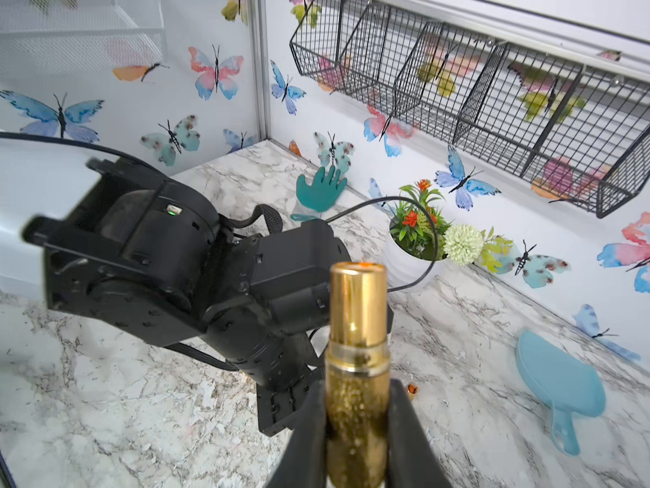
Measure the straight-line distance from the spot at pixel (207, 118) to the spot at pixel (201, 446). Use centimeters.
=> Straight line: 71.4cm.
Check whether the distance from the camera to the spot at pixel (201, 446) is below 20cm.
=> nope
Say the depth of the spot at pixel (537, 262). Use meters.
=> Maybe 0.542m.
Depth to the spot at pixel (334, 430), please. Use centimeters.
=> It's 7.7cm away.
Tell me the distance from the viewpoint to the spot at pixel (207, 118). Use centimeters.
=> Estimated at 77.7cm.
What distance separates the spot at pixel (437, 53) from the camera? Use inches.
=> About 19.0in.
